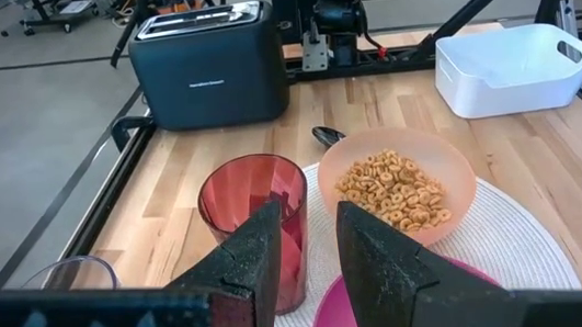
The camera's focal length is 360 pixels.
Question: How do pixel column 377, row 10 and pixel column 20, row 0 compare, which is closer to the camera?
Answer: pixel column 377, row 10

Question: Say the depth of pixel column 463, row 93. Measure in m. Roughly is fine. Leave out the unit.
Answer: 0.5

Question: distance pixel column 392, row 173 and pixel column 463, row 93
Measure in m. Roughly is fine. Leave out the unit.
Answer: 0.2

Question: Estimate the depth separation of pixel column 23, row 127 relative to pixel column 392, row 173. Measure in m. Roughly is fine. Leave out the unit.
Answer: 1.9

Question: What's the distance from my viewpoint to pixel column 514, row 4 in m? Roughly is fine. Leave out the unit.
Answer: 2.8

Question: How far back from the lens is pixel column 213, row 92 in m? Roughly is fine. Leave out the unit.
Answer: 0.6

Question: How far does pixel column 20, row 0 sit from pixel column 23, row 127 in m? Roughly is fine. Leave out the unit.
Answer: 2.5

